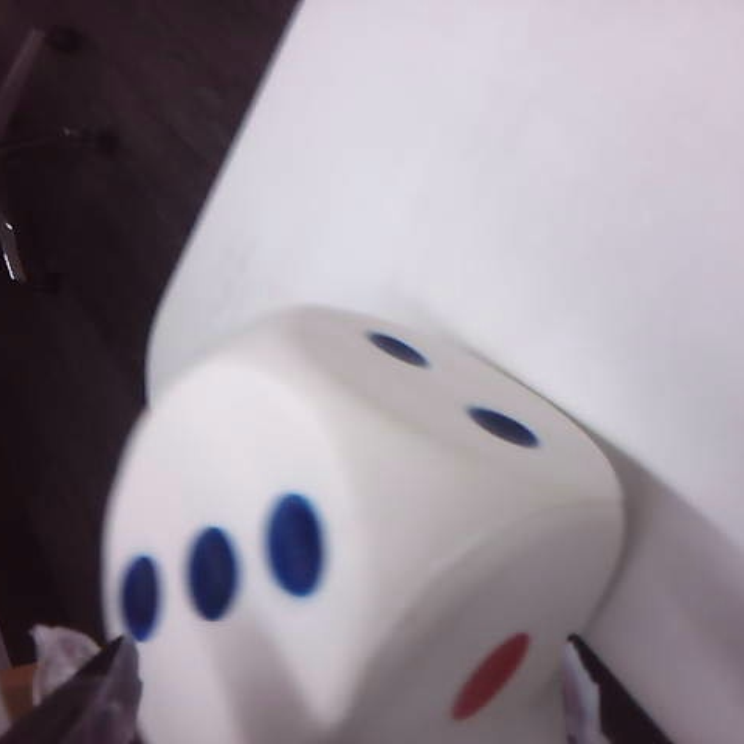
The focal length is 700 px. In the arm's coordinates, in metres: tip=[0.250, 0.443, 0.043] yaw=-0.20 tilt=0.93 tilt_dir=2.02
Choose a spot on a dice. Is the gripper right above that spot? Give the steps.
Dice: at (365, 533)
Where the gripper would land: (367, 639)
Offset right in the picture: about -0.002 m
Offset up in the picture: about 0.014 m
Picture right, in the arm's axes = (cos(yaw), sin(yaw)) = (cos(-0.20), sin(-0.20)) = (0.980, -0.199)
Picture up, in the arm's axes = (-sin(yaw), cos(yaw)) = (0.199, 0.980)
Move = offset right * picture right + offset up * picture up = -0.002 * (0.980, -0.199) + 0.014 * (0.199, 0.980) = (0.001, 0.014) m
New position = tip + move = (0.250, 0.443) + (0.001, 0.014) = (0.251, 0.457) m
Length of the move = sqrt(0.001^2 + 0.014^2) = 0.014 m
Lined up (within 0.02 m)? 0.014 < 0.02, so yes
